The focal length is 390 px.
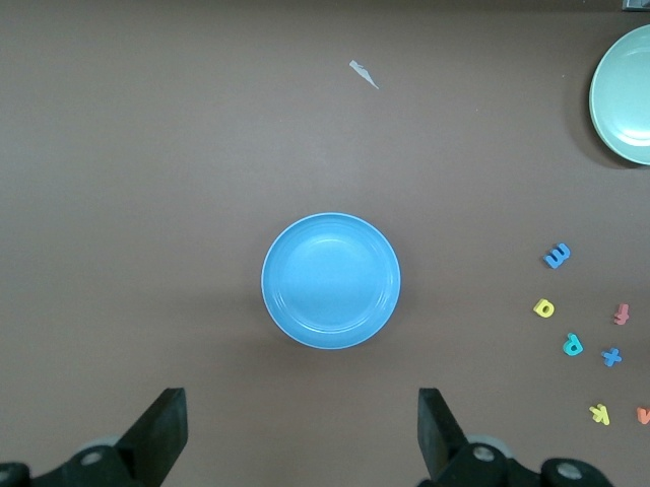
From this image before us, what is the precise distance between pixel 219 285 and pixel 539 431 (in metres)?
0.553

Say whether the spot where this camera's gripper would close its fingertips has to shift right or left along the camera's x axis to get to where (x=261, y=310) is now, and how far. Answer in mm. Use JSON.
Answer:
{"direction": "left", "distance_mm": 89}

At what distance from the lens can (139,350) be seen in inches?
22.97

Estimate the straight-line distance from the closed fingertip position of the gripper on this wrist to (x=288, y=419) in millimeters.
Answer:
485

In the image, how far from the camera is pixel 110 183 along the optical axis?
560mm

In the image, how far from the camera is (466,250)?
59.1 cm

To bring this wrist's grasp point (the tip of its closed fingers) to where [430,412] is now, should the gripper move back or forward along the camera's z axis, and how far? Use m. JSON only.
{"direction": "back", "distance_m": 0.034}

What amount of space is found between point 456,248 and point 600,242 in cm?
22.7

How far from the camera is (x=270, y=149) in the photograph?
566mm

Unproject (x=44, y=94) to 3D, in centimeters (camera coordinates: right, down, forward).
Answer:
(-39.7, -21.4, 54.5)

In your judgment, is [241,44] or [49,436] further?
[49,436]

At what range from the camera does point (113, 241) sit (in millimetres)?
567

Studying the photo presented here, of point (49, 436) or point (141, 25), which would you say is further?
point (49, 436)

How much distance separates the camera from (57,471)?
106 mm

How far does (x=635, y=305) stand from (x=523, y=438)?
273 mm

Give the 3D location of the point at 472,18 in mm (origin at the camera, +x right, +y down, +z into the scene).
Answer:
(208, -330, 561)

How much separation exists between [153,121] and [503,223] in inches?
20.92

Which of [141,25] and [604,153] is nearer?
[141,25]

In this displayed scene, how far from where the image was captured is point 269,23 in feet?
1.802

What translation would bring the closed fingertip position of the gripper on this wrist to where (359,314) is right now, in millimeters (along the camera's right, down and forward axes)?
(56, 36, 421)

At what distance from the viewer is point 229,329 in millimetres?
587

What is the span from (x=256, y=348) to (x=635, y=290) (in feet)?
1.948

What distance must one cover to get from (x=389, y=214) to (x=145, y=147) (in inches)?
14.31

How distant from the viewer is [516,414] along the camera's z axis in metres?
0.618

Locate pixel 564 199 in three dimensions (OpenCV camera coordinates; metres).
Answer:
(0.357, -0.074, 0.591)
